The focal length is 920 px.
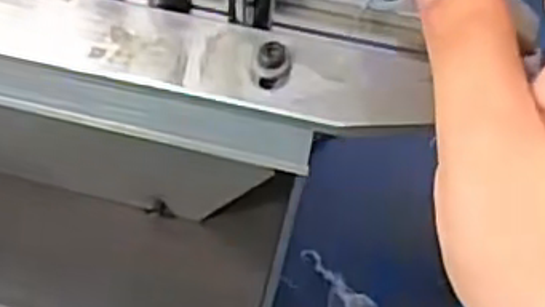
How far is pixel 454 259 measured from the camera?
0.686ft

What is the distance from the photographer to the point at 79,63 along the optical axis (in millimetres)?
254

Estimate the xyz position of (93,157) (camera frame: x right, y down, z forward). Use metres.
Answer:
(-0.070, 0.001, 0.355)

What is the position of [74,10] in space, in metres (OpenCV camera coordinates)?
(-0.057, -0.041, 0.260)

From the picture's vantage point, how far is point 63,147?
0.36 m

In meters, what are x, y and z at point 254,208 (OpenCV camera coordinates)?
(-0.007, 0.021, 0.351)

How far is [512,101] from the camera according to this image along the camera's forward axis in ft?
0.66

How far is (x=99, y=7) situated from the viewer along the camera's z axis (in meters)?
0.26

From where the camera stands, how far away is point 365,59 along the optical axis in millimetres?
255

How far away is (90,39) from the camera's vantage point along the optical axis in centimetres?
25.4

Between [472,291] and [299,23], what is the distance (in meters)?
0.10

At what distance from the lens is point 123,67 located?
0.826 feet

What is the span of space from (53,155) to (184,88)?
0.13 m

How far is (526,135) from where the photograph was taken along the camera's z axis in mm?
197
